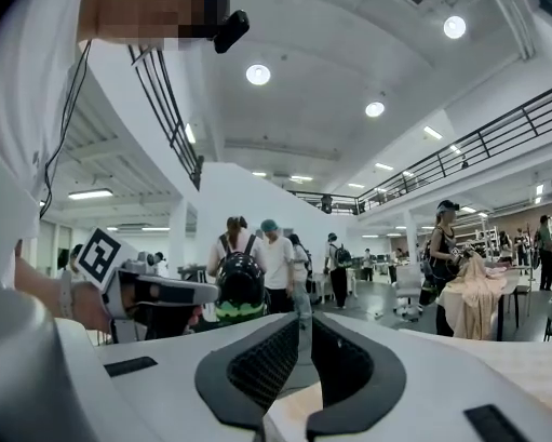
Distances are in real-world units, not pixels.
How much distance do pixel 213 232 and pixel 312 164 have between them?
639.2 centimetres

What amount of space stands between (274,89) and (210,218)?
4203 mm

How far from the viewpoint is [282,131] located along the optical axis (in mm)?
6137

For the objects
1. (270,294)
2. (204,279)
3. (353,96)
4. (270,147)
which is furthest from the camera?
(270,147)

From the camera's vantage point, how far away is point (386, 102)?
3.987m

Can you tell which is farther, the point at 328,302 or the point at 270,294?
the point at 328,302

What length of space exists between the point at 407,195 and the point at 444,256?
11.641ft

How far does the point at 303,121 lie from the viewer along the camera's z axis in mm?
5588

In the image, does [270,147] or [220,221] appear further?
[270,147]

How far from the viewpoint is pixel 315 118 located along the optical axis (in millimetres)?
5366

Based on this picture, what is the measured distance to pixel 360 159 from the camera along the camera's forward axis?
6197 millimetres

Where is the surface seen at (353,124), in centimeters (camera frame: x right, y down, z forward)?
(278.9, -370.5, 533.4)

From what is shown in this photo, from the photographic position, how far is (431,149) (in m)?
4.730

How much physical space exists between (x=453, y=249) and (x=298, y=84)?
542.9 cm

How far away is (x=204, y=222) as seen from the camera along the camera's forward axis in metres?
3.723

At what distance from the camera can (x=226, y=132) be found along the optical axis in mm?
6193

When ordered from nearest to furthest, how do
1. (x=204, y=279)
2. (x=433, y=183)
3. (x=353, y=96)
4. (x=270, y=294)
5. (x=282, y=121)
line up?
(x=270, y=294) → (x=204, y=279) → (x=433, y=183) → (x=353, y=96) → (x=282, y=121)

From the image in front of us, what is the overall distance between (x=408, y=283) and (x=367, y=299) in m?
1.215

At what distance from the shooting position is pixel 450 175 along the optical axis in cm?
248.8

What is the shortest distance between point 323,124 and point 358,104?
1494mm

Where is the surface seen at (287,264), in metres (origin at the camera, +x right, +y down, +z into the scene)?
(0.137, 0.521, 1.931)

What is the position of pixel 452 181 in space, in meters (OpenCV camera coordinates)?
(3.978, -1.055, 2.480)

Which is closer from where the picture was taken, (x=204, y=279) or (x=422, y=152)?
(x=204, y=279)
